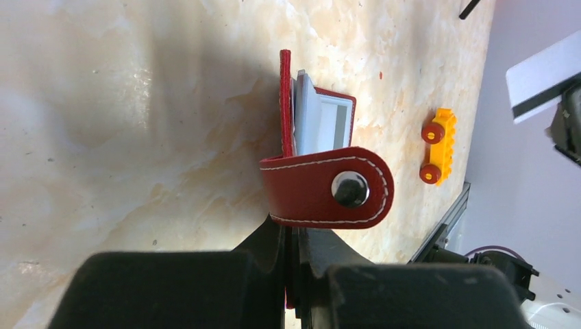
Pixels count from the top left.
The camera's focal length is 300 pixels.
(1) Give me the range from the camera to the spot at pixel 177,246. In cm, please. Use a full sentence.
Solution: Relative to the camera, the spot at pixel 177,246 sits at a depth of 15.2 centimetres.
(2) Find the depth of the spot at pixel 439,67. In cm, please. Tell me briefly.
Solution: The depth of the spot at pixel 439,67 is 40.3 centimetres.
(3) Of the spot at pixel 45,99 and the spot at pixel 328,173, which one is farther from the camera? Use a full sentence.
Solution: Of the two, the spot at pixel 328,173 and the spot at pixel 45,99, the farther is the spot at pixel 45,99.
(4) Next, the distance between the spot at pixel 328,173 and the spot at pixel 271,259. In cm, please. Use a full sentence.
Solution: The spot at pixel 328,173 and the spot at pixel 271,259 are 2.7 centimetres apart.
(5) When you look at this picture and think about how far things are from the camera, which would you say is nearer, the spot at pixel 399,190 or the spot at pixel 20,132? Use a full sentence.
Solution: Looking at the spot at pixel 399,190 and the spot at pixel 20,132, what sits nearer the lens is the spot at pixel 20,132.
